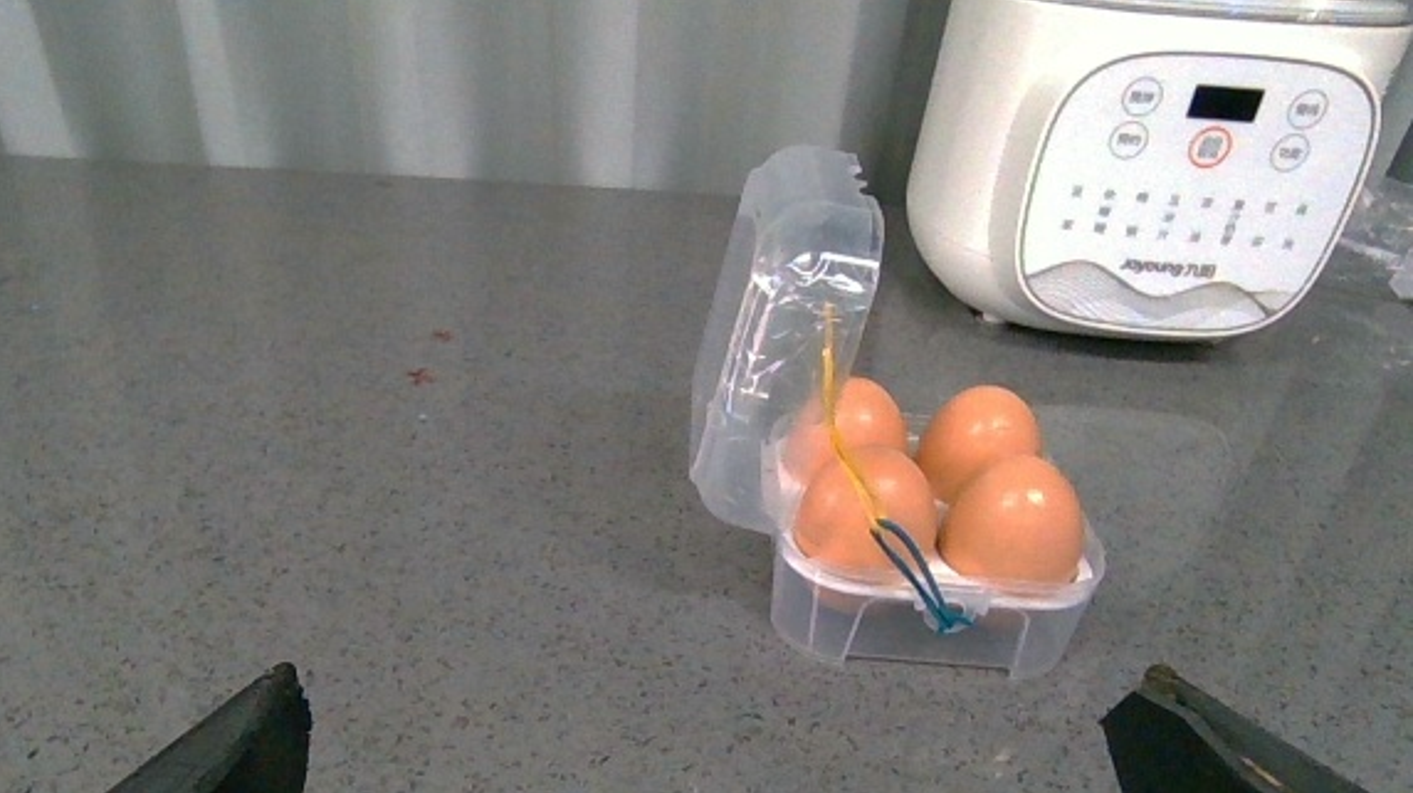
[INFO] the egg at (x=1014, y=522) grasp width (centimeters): 4.0
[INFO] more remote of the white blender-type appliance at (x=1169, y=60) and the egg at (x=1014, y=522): white blender-type appliance
